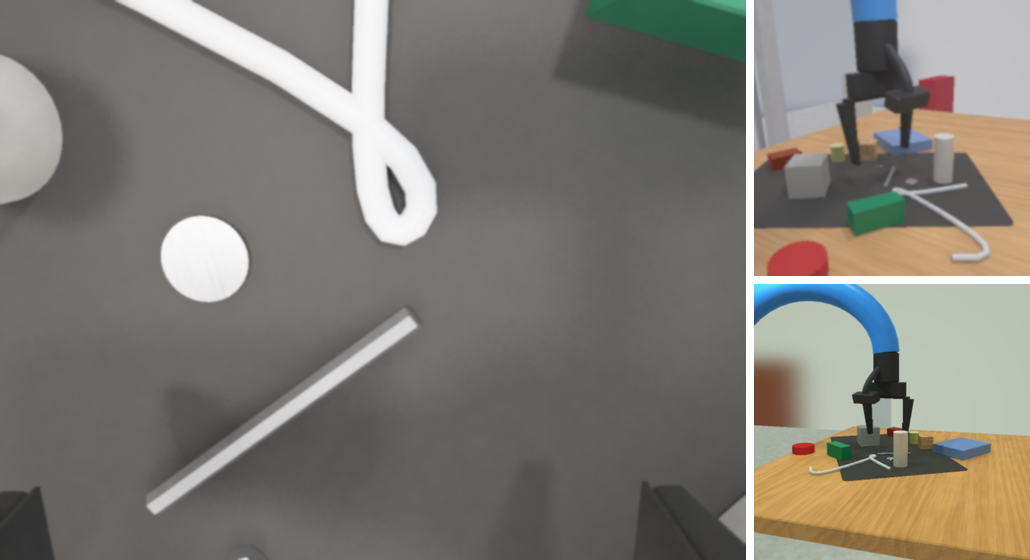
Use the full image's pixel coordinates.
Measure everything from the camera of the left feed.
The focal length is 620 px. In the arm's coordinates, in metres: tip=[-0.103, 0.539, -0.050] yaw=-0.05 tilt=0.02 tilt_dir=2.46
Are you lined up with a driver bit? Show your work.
Driver bit: at (283, 410)
Spot straight below the gripper: (356, 396)
Gap right in the picture ≈ -0.017 m
Gap up in the picture ≈ -0.001 m
Picture right, in the arm's axes = (cos(yaw), sin(yaw)) = (cos(-0.05), sin(-0.05)) = (0.999, -0.050)
Picture up, in the arm's axes = (-sin(yaw), cos(yaw)) = (0.050, 0.999)
Move = gap right * picture right + gap up * picture up = -0.017 * (0.999, -0.050) + (-0.001) * (0.050, 0.999) = (-0.017, 0.000) m
New position = tip + move = (-0.103, 0.539) + (-0.017, 0.000) = (-0.120, 0.539) m
Distance to move = sqrt((-0.017)^2 + 0.000^2) = 0.017 m
Lined up (within 0.02 m)? 0.017 < 0.02, so yes
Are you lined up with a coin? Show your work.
Coin: at (205, 258)
Spot straight below the gripper: (356, 396)
Gap right in the picture ≈ -0.034 m
Gap up in the picture ≈ 0.035 m
Picture right, in the arm's axes = (cos(yaw), sin(yaw)) = (cos(-0.05), sin(-0.05)) = (0.999, -0.050)
Picture up, in the arm's axes = (-sin(yaw), cos(yaw)) = (0.050, 0.999)
Move = gap right * picture right + gap up * picture up = -0.034 * (0.999, -0.050) + 0.035 * (0.050, 0.999) = (-0.032, 0.037) m
New position = tip + move = (-0.103, 0.539) + (-0.032, 0.037) = (-0.135, 0.576) m
Distance to move = sqrt((-0.032)^2 + 0.037^2) = 0.049 m
Lined up (within 0.02 m)? 0.049 >= 0.02, so no
